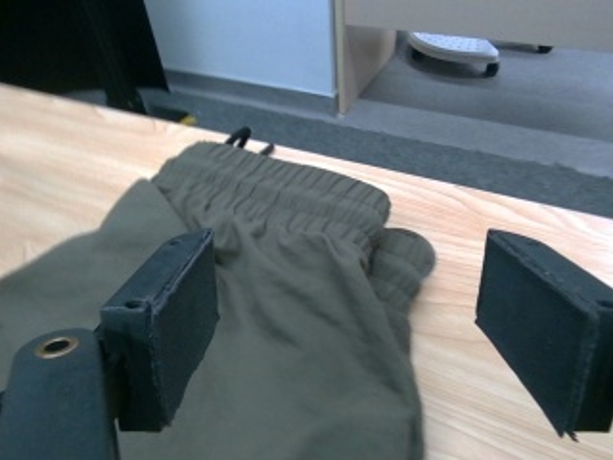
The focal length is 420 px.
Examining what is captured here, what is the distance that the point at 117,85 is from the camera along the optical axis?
145.7 centimetres

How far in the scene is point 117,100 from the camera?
59.10 inches

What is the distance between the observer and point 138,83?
4.941ft

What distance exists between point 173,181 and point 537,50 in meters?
2.01

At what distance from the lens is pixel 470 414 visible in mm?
194

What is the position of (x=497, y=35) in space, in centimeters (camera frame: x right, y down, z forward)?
(54.0, -55.1, 116.1)

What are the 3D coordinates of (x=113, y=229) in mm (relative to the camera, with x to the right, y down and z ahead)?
(-104, -1, 225)

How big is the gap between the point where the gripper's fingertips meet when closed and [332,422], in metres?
0.09

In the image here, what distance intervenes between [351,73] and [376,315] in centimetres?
146.3

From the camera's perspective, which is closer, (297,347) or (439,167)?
(297,347)

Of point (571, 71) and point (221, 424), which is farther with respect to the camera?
point (571, 71)

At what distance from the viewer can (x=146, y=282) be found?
0.07 meters

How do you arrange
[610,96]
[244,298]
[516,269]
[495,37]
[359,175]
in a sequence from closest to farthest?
1. [516,269]
2. [244,298]
3. [359,175]
4. [495,37]
5. [610,96]

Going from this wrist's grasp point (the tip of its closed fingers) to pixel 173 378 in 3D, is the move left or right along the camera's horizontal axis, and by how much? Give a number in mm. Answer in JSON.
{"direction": "left", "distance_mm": 33}

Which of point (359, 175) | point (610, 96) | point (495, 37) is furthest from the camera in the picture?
point (610, 96)

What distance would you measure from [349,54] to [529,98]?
68.6 centimetres

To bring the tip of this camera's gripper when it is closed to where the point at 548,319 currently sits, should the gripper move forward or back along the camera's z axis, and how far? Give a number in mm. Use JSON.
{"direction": "back", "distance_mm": 41}

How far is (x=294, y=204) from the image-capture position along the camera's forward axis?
0.761 feet

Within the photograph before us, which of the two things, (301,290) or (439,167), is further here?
(439,167)

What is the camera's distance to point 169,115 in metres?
1.63

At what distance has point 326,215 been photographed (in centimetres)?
22.2

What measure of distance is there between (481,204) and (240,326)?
19.2 cm

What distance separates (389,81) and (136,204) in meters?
1.63

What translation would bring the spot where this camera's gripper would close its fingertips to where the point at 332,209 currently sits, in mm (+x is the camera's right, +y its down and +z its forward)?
(3, -17, 111)

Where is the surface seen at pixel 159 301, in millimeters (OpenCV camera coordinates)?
(-23, 11, 67)

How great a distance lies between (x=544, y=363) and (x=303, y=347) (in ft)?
0.44

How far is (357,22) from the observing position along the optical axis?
1327 millimetres
